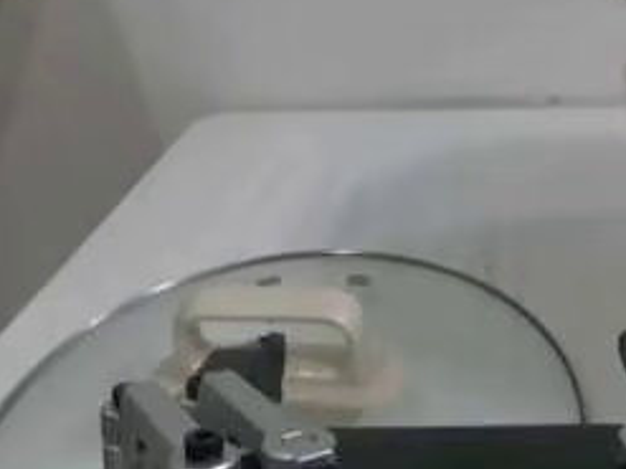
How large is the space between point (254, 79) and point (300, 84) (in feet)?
0.135

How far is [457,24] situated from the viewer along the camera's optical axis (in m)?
0.682

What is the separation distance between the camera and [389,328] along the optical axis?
1.468ft

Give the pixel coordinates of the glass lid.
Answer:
(454,338)

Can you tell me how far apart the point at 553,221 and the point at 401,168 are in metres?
0.135

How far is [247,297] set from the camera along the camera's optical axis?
0.373m

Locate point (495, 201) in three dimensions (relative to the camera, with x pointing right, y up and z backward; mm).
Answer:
(127, 23, -566)

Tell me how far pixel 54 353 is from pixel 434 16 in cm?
40.2

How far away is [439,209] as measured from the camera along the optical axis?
56.4 centimetres

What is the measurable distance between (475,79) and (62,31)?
1.211 feet

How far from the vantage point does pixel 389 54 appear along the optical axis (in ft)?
2.321

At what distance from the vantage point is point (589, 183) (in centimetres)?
57.2

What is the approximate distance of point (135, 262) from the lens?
0.553m

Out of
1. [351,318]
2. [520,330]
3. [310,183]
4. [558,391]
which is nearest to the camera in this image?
[351,318]

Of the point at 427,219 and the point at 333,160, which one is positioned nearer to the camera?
the point at 427,219

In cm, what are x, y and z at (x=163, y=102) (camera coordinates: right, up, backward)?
(-13.4, 12.1, -77.2)

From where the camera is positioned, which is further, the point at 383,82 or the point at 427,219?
the point at 383,82

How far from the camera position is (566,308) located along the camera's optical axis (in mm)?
454
